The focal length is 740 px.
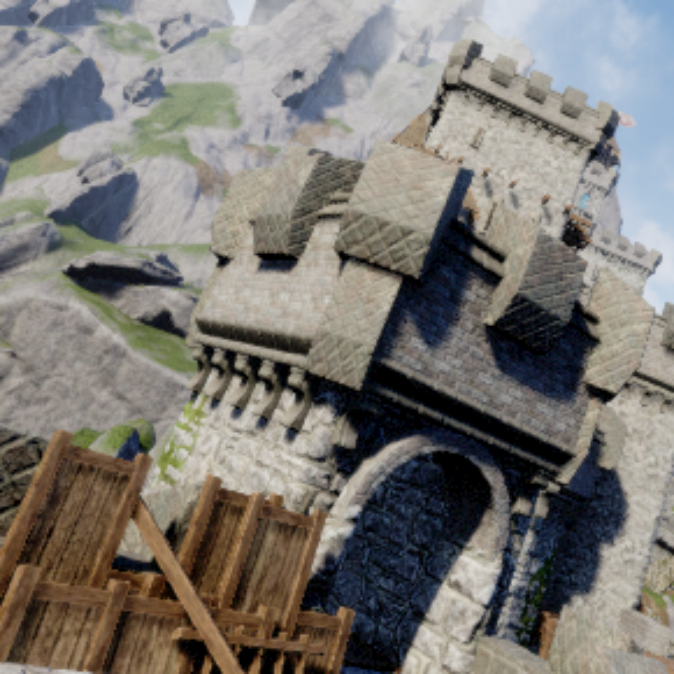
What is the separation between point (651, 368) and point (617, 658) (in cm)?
2515

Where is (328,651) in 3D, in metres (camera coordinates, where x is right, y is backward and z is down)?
(0.03, -10.68, 4.13)

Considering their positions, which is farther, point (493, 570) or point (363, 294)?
point (493, 570)

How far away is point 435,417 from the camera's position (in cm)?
1172

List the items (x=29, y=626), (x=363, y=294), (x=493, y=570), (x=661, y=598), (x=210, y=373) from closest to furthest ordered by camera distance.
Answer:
(x=29, y=626) → (x=363, y=294) → (x=493, y=570) → (x=210, y=373) → (x=661, y=598)

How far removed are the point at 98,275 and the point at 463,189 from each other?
224 feet

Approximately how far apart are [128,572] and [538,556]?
21.3m

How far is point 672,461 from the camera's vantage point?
102ft

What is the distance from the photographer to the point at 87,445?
33020 mm

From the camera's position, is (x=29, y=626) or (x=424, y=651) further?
(x=424, y=651)

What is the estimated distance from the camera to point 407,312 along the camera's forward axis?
11.2 meters

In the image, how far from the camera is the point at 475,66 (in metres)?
45.3

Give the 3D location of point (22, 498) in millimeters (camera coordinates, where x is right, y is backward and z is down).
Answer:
(-3205, -9108, 1648)

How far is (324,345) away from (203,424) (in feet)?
13.7

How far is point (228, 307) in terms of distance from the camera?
14.3 metres

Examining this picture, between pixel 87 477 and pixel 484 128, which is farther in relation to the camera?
pixel 484 128

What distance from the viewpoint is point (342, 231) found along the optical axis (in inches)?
435

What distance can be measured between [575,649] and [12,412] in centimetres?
6607

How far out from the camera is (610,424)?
28.5 meters

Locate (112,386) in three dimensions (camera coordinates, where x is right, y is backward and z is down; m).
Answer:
(-17.61, -67.89, 3.68)

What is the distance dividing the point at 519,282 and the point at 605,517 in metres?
22.6

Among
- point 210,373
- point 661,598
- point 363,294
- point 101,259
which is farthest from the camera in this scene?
point 101,259

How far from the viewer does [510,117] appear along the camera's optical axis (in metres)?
45.4
